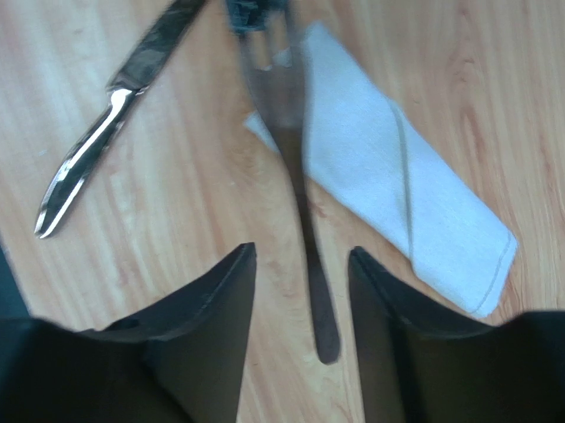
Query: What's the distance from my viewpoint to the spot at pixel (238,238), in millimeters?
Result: Roughly 279 millimeters from the viewpoint.
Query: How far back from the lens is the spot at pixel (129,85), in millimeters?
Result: 246 millimeters, roughly.
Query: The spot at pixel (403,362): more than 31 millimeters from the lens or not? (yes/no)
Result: yes
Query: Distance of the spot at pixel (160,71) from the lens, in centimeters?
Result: About 25.3 centimeters.
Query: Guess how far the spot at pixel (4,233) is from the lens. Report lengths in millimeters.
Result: About 239 millimeters from the camera.
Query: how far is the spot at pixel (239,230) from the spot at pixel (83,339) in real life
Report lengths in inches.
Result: ~9.2 inches
